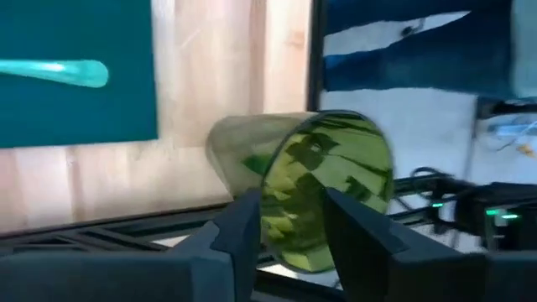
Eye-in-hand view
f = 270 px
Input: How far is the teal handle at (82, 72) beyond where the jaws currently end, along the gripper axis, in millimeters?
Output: 117
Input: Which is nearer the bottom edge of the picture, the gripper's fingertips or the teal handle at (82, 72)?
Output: the gripper's fingertips
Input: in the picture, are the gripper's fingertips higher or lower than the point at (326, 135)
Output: lower
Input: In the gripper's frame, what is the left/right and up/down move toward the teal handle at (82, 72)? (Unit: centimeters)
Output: 15.4 to the left, 4.4 up
